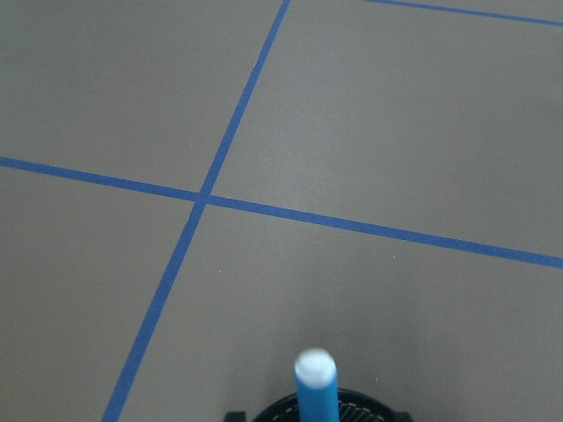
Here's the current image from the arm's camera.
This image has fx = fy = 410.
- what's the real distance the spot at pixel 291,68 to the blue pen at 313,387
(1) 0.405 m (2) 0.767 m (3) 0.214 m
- 1
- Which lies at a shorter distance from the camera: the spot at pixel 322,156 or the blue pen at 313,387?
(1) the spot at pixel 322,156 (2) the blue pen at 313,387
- 2
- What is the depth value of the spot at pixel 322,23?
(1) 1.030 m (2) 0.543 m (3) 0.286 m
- 2
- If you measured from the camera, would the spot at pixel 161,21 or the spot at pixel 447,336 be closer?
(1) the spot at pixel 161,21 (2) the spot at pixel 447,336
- 2
